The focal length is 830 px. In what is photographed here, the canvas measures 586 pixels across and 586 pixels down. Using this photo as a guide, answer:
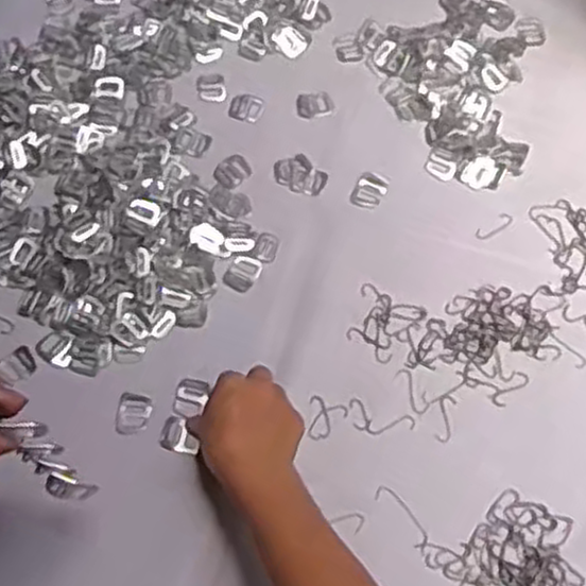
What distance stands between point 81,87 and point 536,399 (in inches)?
19.97

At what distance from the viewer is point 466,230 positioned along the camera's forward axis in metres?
0.747

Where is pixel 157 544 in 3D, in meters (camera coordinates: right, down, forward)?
(-0.102, 0.189, 0.618)

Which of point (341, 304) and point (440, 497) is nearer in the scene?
point (440, 497)

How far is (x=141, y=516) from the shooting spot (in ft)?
2.053

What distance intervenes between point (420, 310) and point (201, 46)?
0.350 m

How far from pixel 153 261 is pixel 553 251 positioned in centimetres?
35.2

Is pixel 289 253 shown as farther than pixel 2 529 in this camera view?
Yes

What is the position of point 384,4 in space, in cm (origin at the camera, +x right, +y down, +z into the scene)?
(9.4, -29.5, 85.8)

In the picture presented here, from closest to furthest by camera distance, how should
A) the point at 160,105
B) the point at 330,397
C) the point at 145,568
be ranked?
the point at 145,568 < the point at 330,397 < the point at 160,105

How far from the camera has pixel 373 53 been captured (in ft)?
2.720

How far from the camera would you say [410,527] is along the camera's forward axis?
63.4 cm

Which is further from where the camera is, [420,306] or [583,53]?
[583,53]

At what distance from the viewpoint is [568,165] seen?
78.3cm

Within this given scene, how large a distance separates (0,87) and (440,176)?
1.390ft

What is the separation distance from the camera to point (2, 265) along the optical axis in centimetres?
71.0

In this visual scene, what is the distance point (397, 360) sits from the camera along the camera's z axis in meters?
0.692

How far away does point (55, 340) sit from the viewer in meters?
0.683

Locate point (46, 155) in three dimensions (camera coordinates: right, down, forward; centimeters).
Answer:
(-22.8, -12.7, 75.9)

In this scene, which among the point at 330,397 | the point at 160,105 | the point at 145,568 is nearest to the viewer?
the point at 145,568

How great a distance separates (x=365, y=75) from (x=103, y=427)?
423 millimetres

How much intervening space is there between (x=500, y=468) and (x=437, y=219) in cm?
22.8

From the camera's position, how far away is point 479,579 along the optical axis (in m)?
0.619
